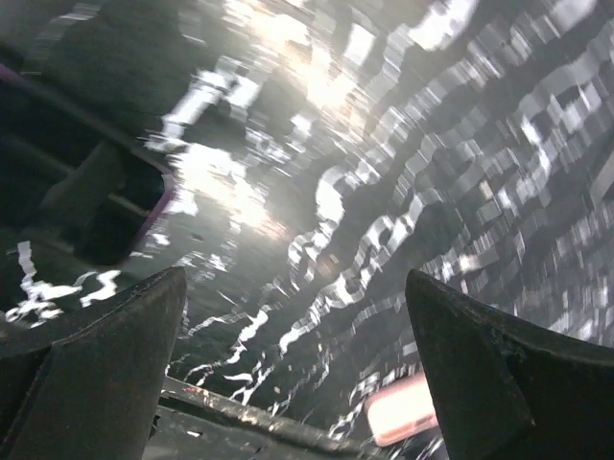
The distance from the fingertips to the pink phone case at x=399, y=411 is 0.30 m.
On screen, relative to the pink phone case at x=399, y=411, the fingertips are higher.
